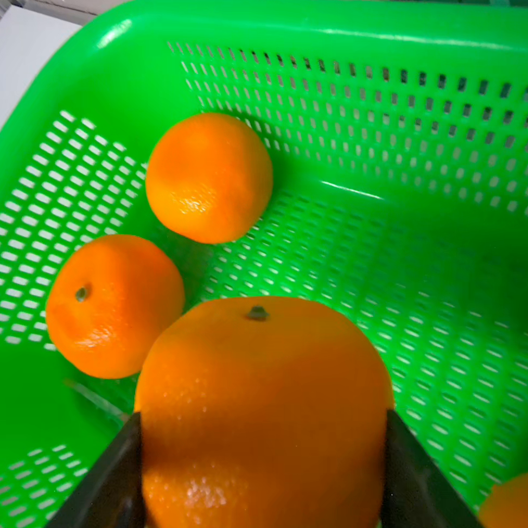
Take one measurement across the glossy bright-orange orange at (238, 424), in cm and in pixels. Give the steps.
Real span ≈ 5.6 cm
Edge pixels: (141, 424), (386, 424)
Span in pixels = 386 − 141 = 245 px
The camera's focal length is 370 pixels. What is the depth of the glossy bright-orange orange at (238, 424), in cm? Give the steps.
Distance = focal length × real span / span in pixels = 370 × 5.6 / 245 = 8.5 cm
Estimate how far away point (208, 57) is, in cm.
20.0
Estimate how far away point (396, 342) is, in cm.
18.7
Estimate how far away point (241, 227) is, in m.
0.207
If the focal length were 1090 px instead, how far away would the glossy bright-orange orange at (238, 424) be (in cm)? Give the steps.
Distance = focal length × real span / span in pixels = 1090 × 5.6 / 245 = 24.9 cm
